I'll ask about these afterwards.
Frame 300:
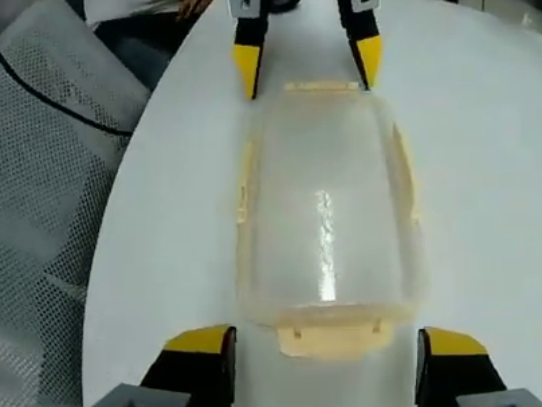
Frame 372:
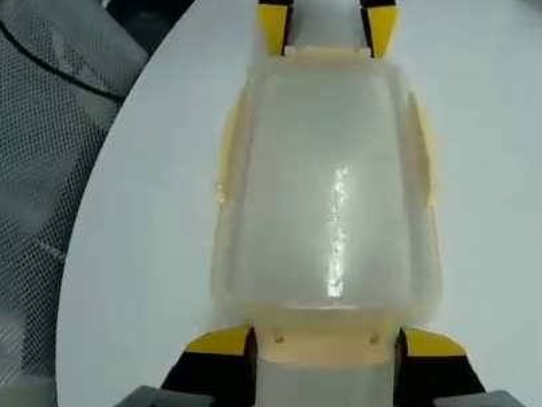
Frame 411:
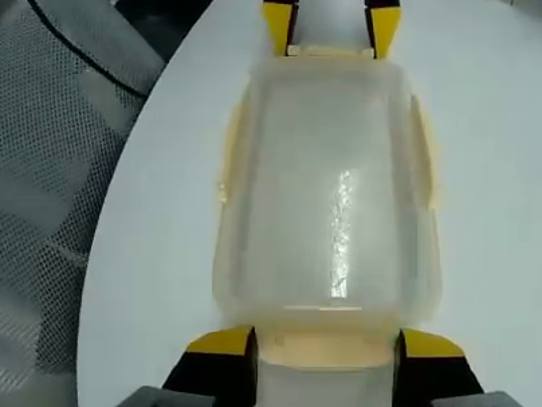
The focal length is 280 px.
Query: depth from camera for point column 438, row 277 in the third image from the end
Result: Along the camera's viewing axis, point column 438, row 277 in the third image from the end is 14.8 centimeters out.
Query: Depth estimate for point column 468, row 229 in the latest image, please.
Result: Seen from the camera, point column 468, row 229 in the latest image lies at a depth of 15.0 centimeters.
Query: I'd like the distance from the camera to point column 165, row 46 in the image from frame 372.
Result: Point column 165, row 46 in the image from frame 372 appears at a camera distance of 23.7 centimeters.
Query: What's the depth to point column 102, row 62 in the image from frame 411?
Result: The distance from the camera to point column 102, row 62 in the image from frame 411 comes out to 20.9 centimeters.
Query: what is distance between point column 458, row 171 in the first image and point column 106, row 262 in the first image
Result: Point column 458, row 171 in the first image and point column 106, row 262 in the first image sit about 27.1 centimeters from each other.
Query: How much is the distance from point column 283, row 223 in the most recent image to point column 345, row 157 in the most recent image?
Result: The real-world distance between point column 283, row 223 in the most recent image and point column 345, row 157 in the most recent image is approximately 5.2 centimeters.
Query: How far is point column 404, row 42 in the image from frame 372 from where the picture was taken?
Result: Point column 404, row 42 in the image from frame 372 lies at roughly 19.7 centimeters from the camera.
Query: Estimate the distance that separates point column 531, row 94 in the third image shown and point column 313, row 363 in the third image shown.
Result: The segment joining point column 531, row 94 in the third image shown and point column 313, row 363 in the third image shown has a length of 32.6 centimeters.
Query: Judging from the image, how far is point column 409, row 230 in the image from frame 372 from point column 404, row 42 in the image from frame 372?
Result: Point column 409, row 230 in the image from frame 372 and point column 404, row 42 in the image from frame 372 are 17.2 centimeters apart.
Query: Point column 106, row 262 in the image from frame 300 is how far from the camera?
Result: The estimated depth of point column 106, row 262 in the image from frame 300 from the camera is 18.0 centimeters.
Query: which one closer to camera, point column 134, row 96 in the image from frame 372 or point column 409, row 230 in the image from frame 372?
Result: Comparing how far point column 134, row 96 in the image from frame 372 and point column 409, row 230 in the image from frame 372 are from the camera, the nearer is point column 409, row 230 in the image from frame 372.
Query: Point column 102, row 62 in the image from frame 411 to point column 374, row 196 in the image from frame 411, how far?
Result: The estimated distance from point column 374, row 196 in the image from frame 411 to point column 102, row 62 in the image from frame 411 is 26.2 centimeters.
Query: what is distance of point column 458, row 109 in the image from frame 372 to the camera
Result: The camera depth at point column 458, row 109 in the image from frame 372 is 16.3 centimeters.
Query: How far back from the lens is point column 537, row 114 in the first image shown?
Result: Point column 537, row 114 in the first image shown sits 19.9 centimeters from the camera.
